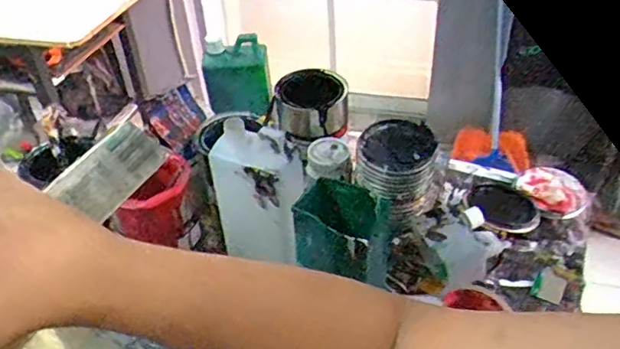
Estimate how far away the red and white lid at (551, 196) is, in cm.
86.9
